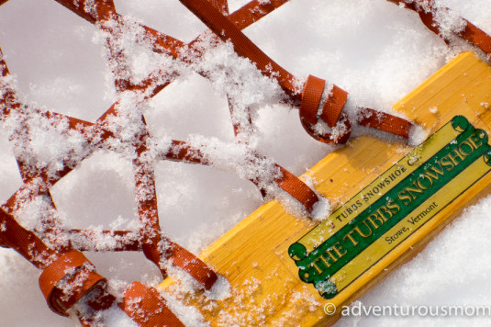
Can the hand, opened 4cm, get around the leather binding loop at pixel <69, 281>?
yes
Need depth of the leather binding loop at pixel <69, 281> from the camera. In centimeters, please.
about 20.0cm
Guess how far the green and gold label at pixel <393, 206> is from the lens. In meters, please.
about 0.214m
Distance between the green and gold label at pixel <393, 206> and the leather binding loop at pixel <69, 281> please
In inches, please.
about 3.8in
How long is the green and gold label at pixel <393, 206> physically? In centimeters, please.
about 7.0cm
